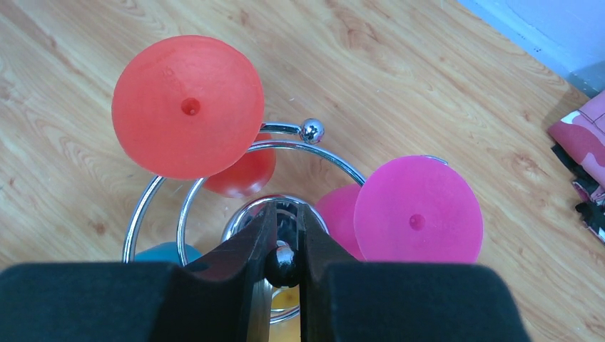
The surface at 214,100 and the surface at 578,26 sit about 54.2 centimeters from each other.
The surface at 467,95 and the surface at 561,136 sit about 13.5 centimeters from each other.
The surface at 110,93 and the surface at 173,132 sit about 34.5 centimeters from each other.
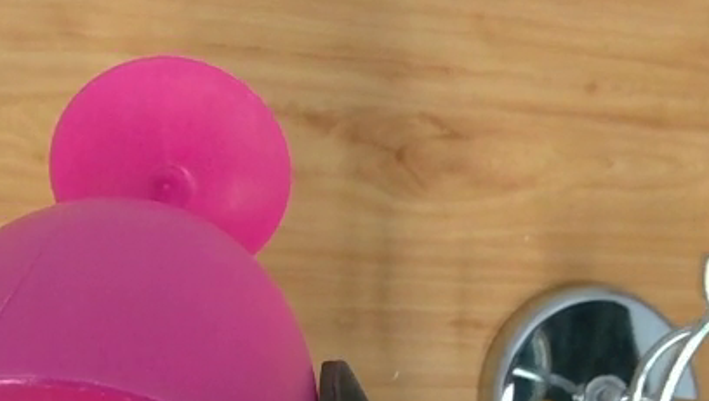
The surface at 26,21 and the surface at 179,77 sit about 28.1 centimeters from each other.
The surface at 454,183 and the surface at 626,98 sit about 13.9 centimeters from each other.
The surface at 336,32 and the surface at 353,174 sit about 9.2 centimeters from each other.
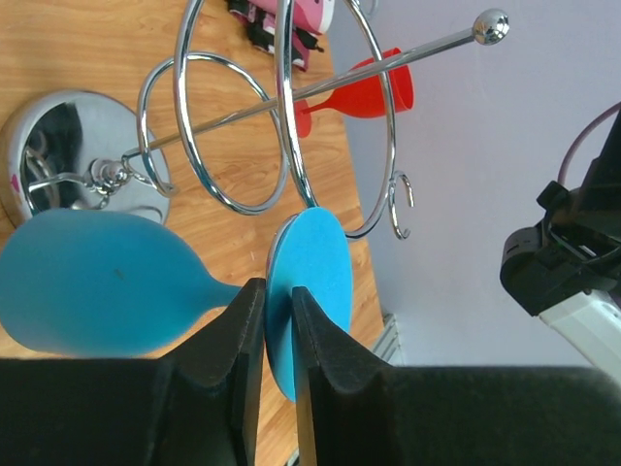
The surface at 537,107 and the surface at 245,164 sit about 50.7 centimeters from each other.
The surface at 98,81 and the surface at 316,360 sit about 36.3 centimeters from each other.
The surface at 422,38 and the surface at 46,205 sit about 69.8 centimeters from each other.
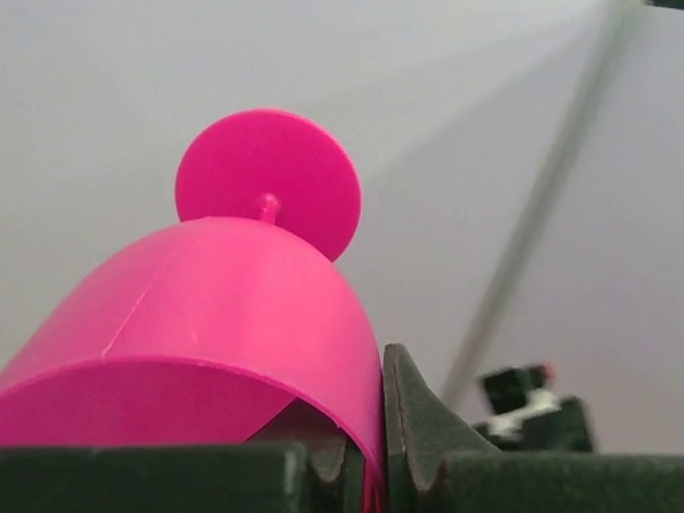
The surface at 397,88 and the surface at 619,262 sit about 44.9 centimeters from each other.
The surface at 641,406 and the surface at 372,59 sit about 64.1 centimeters from each other.
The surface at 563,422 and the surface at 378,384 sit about 38.0 centimeters from each other.
